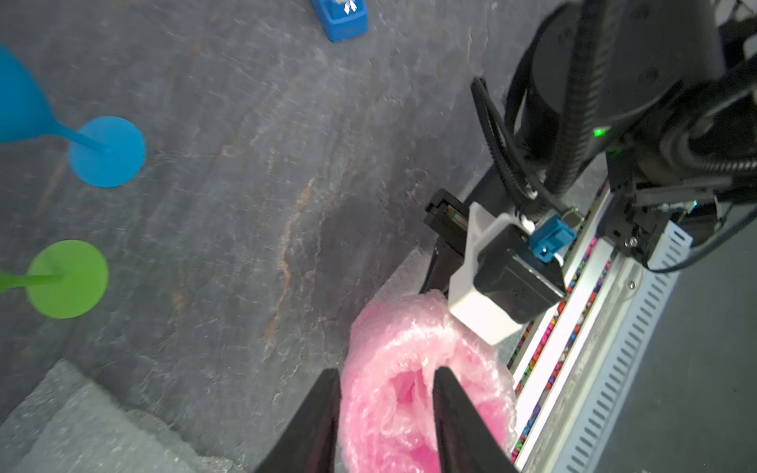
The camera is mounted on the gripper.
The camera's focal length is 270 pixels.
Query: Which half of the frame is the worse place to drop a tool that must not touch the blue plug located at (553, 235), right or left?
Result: right
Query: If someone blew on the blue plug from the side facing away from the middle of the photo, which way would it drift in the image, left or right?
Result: left
